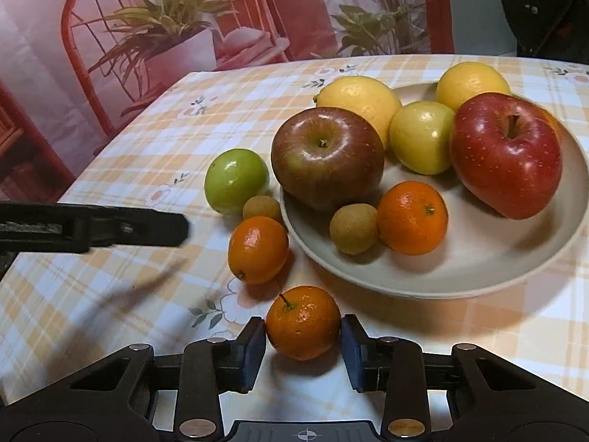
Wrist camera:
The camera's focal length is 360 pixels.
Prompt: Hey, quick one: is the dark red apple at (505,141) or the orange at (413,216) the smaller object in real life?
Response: the orange

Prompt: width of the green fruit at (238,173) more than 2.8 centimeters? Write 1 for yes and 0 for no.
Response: 1

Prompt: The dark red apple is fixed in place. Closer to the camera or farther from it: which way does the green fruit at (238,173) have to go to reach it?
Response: closer

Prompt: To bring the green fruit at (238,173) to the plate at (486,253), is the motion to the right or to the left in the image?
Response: right

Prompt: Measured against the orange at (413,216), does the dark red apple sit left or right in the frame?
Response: right

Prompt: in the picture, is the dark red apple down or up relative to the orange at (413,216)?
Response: up

